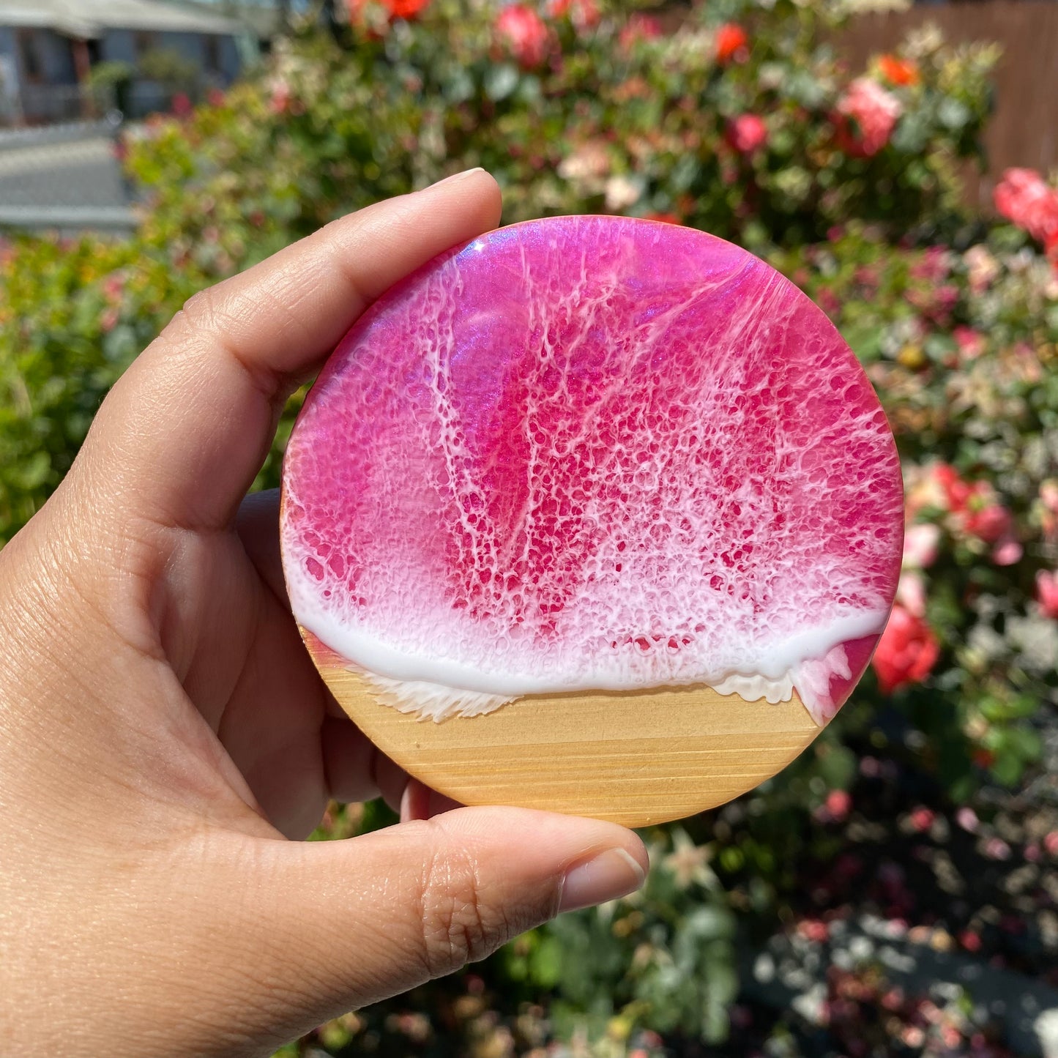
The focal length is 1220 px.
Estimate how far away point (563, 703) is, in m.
0.20
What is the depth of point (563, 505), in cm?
19.7
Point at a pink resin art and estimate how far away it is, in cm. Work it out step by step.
Location: (594, 479)
Edges: (285, 475), (899, 484)
Apparent span = √((899 − 285)² + (484 − 475)²) = 614 px
Real span ≈ 10.0 cm
Depth = focal length × real span / apparent span = 1220 × 10.0 / 614 = 19.9 cm
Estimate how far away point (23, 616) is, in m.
0.19
